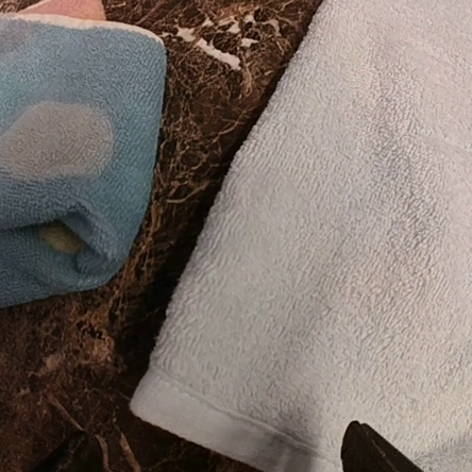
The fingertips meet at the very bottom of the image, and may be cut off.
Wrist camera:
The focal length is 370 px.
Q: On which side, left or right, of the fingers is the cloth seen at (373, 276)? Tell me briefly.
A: I'd say right.
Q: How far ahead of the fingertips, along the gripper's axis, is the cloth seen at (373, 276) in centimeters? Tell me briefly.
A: Approx. 4.6 centimeters.
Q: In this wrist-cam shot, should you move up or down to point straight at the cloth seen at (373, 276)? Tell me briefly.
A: It's up.
